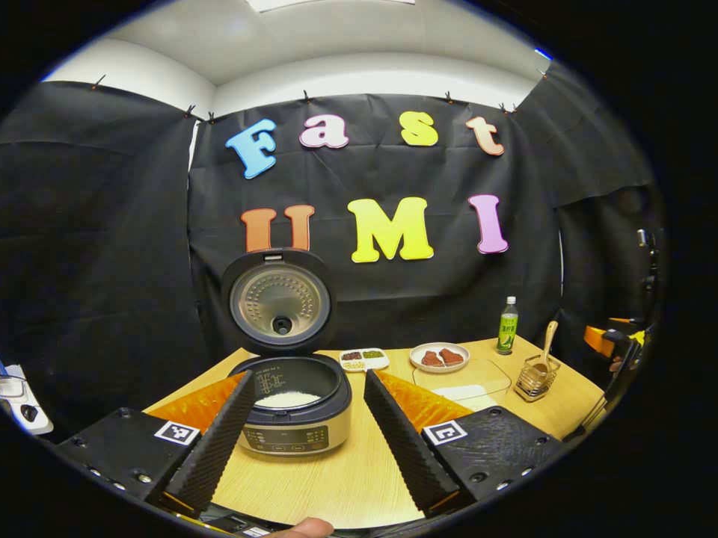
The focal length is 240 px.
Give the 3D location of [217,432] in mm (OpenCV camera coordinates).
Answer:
(-55, 79, 63)

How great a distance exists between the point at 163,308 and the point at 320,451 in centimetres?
83.6

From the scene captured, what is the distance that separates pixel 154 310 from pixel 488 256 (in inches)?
53.15

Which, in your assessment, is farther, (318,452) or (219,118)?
(219,118)

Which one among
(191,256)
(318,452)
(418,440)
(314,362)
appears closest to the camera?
(418,440)

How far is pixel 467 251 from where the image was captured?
2.970 ft

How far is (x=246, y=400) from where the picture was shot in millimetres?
110

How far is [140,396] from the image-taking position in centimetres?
46.9

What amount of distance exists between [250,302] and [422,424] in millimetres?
402

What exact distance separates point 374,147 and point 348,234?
0.46 metres

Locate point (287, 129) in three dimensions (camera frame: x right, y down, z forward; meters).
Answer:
(-0.297, -0.741, 0.897)

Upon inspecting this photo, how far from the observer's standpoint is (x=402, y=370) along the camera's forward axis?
0.62 meters

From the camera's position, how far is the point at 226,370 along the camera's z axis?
1.844 feet

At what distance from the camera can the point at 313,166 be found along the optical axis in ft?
2.97

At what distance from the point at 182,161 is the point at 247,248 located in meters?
0.61

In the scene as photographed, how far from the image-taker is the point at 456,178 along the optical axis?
91.6 centimetres

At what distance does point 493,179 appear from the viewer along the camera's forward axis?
0.89m

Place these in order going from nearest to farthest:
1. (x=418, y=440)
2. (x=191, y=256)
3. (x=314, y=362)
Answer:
(x=418, y=440)
(x=314, y=362)
(x=191, y=256)

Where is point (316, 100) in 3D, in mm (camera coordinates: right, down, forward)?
(-160, -964, 903)

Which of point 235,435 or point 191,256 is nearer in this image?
point 235,435

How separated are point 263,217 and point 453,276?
2.653ft

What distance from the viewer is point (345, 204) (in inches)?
35.92

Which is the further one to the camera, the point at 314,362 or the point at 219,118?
the point at 219,118
